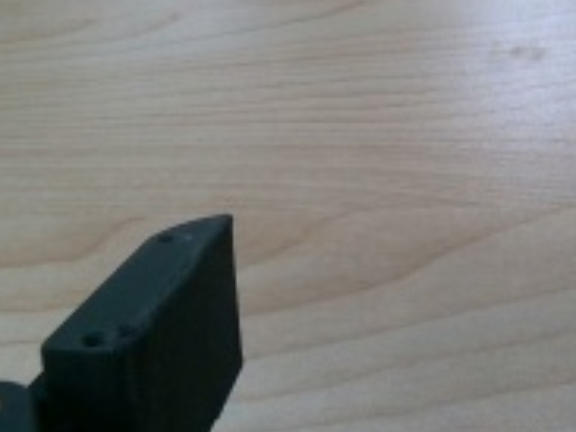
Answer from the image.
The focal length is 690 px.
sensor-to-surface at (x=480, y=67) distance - 20 cm
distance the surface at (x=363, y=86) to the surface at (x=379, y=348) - 9 cm
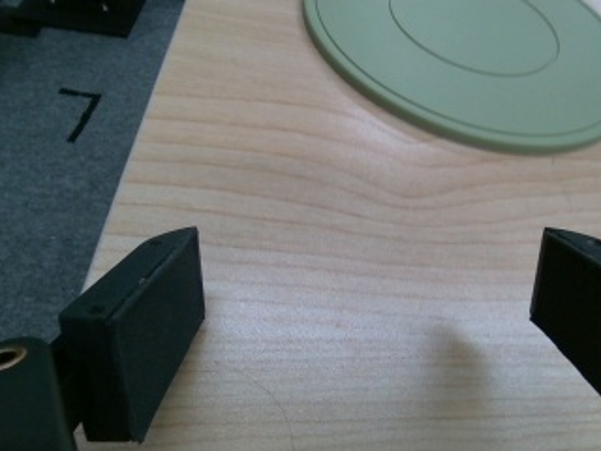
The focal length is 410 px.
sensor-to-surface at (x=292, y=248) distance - 12 cm
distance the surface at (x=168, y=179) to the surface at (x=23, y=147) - 97 cm
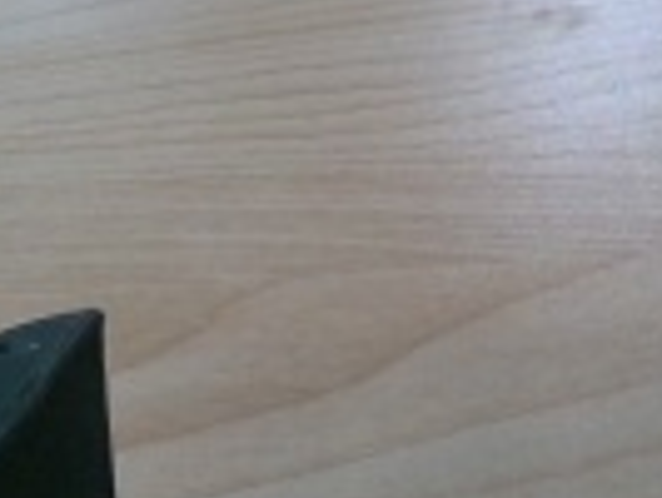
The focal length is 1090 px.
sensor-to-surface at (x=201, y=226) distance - 18 cm
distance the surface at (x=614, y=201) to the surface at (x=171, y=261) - 7 cm
